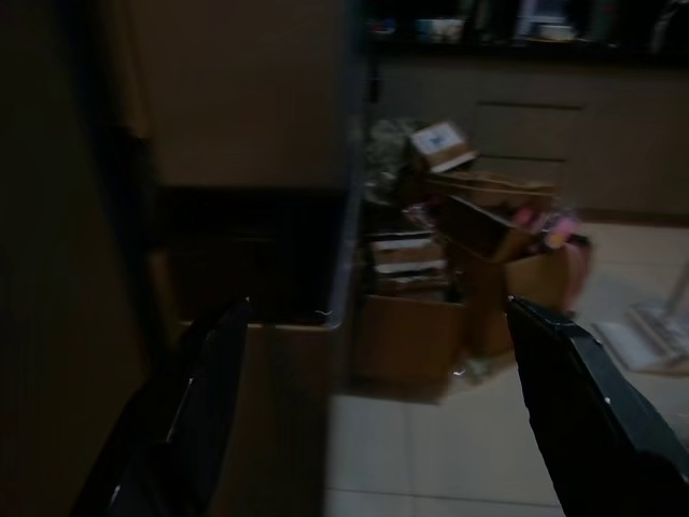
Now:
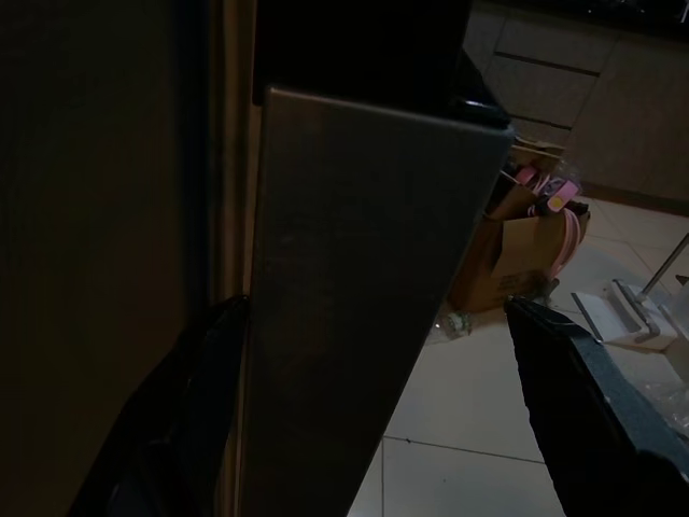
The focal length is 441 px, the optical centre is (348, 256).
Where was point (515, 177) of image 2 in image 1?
[510, 220]
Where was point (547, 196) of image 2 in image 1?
[546, 233]
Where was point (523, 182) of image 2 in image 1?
[520, 223]
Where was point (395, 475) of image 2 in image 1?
out of view
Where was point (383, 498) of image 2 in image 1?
out of view
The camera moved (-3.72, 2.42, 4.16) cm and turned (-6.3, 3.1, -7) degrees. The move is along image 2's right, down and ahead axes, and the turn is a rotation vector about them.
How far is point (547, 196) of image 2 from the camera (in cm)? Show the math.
Match in image 1: (546, 233)
Lens distortion: small
With the camera's turn undone = (546, 233) rotated by (6.3, -3.1, 7) degrees = (524, 208)
Disparity in x = 524 - 547 = -23 px
Pixels from centre = 524 - 348 = 176 px
Depth = (focal length · move right - pixels from centre · move ahead) / disparity = (441 · (-3.72) - 176 · 4.16) / (-23) = (-1640.52 - 732.16) / (-23) = -2372.68 / (-23) = 103.2 cm
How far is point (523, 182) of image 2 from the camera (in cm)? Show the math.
Match in image 1: (520, 223)
Lens distortion: small
With the camera's turn undone = (520, 223) rotated by (6.3, -3.1, 7) degrees = (501, 195)
Disparity in x = 501 - 523 = -22 px
Pixels from centre = 501 - 348 = 153 px
Depth = (focal length · move right - pixels from centre · move ahead) / disparity = (441 · (-3.72) - 153 · 4.16) / (-22) = (-1640.52 - 636.48) / (-22) = -2277 / (-22) = 103.5 cm
